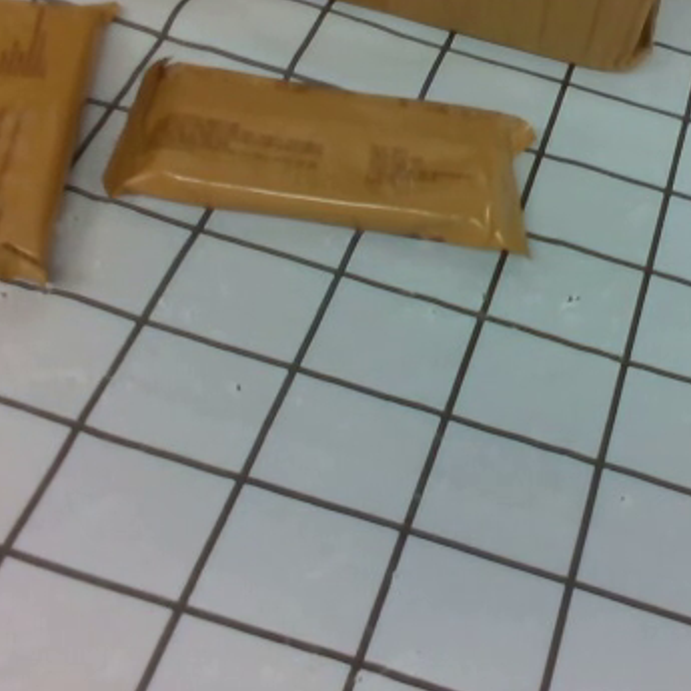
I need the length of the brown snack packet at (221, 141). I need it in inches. ~5.0 in.
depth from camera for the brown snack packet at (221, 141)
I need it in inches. ~15.5 in.
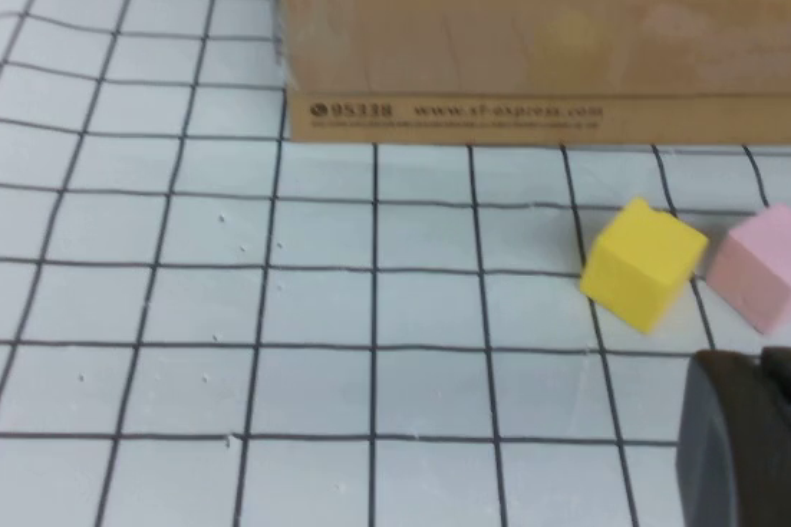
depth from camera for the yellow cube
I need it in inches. ~14.5 in.
